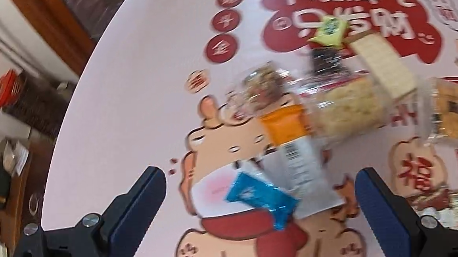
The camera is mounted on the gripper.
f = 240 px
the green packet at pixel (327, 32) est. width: 4.3 cm.
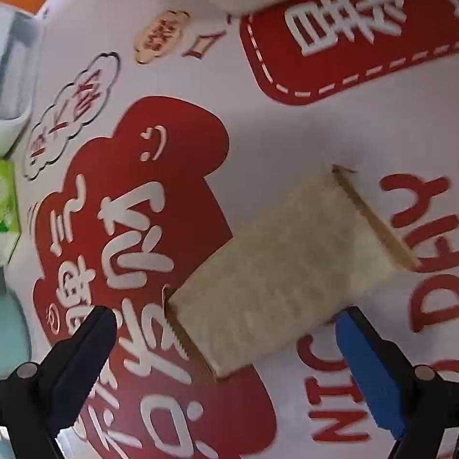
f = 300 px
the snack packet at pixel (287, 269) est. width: 5.4 cm.
